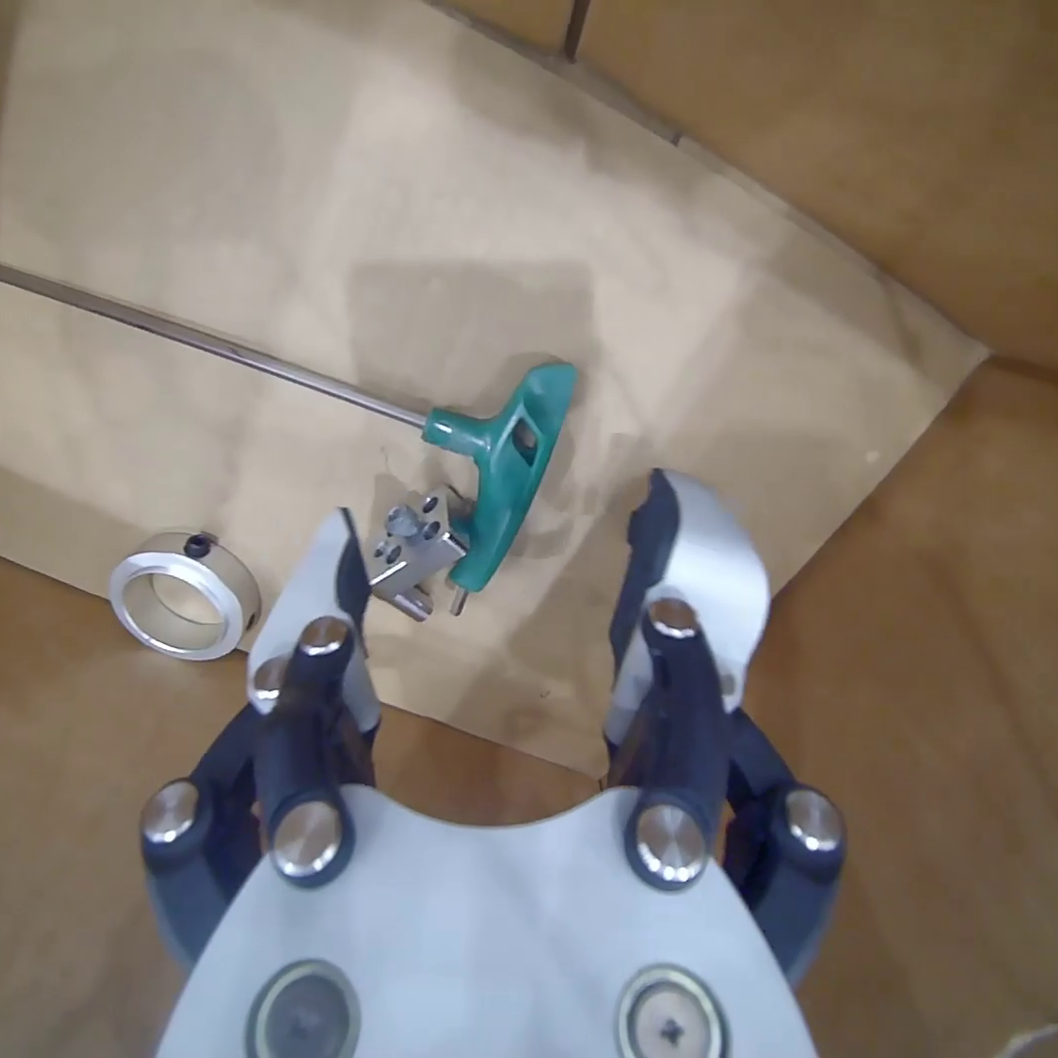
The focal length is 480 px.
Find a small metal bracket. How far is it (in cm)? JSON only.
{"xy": [416, 545], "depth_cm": 14.6}
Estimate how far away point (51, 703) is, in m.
0.143
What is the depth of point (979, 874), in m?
0.086
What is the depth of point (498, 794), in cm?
18.5
